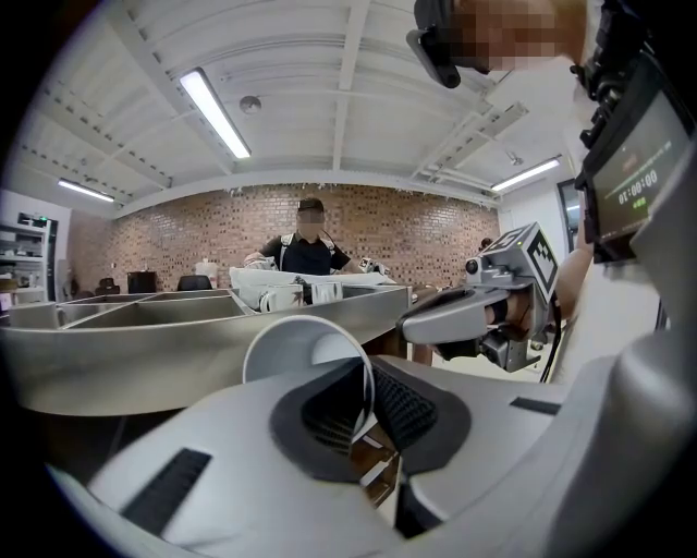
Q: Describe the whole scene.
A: A gray gripper holds a white cup in the foreground, next to a metal tray divided into compartments. Behind it, a person in a dark shirt and cap faces the camera in a room with a brick wall and a white ceiling. Another person and a second gripper-like device with a patterned marker are on the right.
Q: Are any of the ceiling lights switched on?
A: Yes, they are lit.
Q: Please report the distance between the lens and the spot at pixel (457, 237). Roughly is fine. Reply in plain English.
A: The distance between the camera and the spot at pixel (457, 237) comes out to 287cm.
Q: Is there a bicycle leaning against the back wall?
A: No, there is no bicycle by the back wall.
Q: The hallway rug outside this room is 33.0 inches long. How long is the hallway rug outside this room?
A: 33.0 inches
